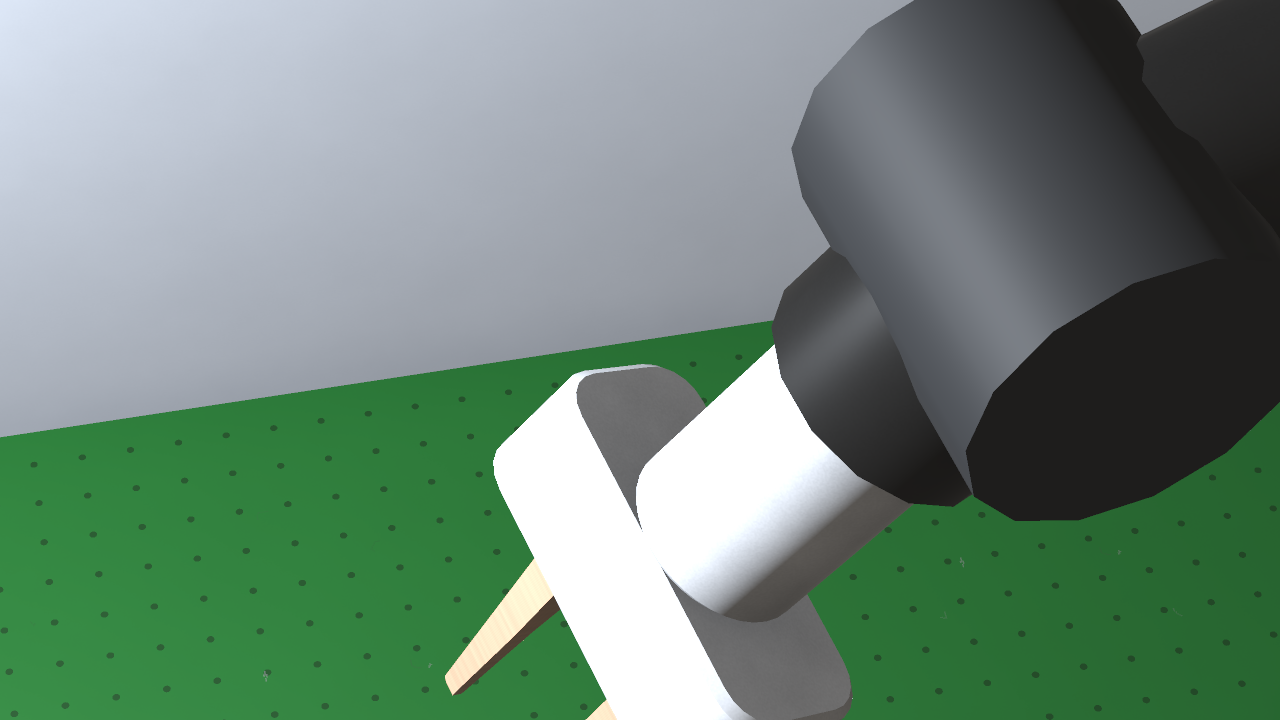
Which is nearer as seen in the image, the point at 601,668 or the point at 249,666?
the point at 601,668

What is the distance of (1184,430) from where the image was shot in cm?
89.4

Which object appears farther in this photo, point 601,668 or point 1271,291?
point 601,668

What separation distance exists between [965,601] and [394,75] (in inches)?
13.14

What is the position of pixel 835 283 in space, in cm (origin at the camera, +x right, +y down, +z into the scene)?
(5.2, -2.0, 91.1)

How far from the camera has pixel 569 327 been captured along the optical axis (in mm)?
1540

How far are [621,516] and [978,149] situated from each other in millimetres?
175

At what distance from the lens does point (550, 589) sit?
3.385 ft

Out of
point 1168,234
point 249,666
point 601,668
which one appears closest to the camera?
point 1168,234

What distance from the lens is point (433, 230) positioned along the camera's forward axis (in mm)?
1468

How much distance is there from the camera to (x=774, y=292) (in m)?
1.55

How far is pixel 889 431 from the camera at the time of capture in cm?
90.5

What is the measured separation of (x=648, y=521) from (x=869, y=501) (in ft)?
0.23

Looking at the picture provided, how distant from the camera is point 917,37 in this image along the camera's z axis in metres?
0.89

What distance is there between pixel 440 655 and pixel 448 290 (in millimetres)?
163

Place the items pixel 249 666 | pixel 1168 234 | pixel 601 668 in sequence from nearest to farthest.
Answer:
pixel 1168 234
pixel 601 668
pixel 249 666

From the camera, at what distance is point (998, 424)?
85.6 cm

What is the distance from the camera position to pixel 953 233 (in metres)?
0.86

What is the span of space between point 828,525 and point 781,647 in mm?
56

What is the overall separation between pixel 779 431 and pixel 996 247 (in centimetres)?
10.8

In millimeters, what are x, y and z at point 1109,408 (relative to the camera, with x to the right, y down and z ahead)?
(118, 12, 871)

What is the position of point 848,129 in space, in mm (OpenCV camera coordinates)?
(54, -60, 893)
